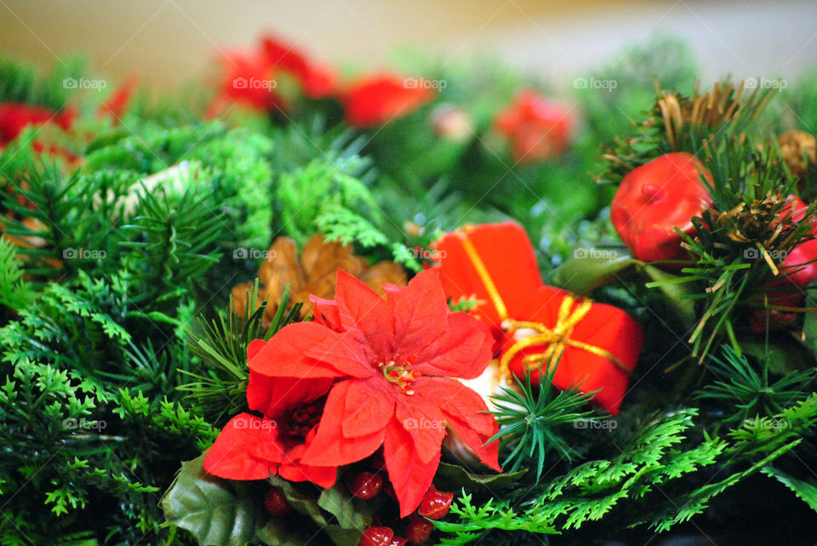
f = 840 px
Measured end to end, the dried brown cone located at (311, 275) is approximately 5.1cm.
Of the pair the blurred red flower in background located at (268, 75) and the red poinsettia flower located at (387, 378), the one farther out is the blurred red flower in background.
